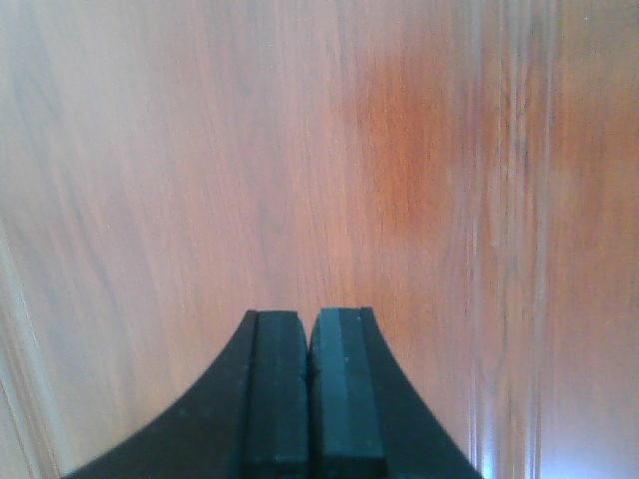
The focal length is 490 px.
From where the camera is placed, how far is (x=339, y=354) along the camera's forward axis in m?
0.09

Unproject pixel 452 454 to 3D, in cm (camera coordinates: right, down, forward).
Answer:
(1.9, 3.1, 6.6)

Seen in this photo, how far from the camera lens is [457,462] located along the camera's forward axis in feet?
0.21

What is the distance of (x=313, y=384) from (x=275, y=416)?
1.1 cm

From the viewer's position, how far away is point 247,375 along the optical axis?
82 mm

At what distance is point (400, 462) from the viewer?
0.207ft

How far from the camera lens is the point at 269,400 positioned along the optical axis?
0.08 m

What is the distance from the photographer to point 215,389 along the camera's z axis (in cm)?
7.8

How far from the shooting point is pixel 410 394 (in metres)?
0.08

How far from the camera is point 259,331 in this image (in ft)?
0.32

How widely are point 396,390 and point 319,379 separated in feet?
0.04

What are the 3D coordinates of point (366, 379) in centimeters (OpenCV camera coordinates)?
(1.0, 2.7, 8.1)

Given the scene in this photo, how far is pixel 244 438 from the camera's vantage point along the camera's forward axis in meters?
0.07

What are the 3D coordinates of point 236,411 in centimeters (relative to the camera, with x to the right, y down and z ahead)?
(-1.0, 2.8, 7.2)
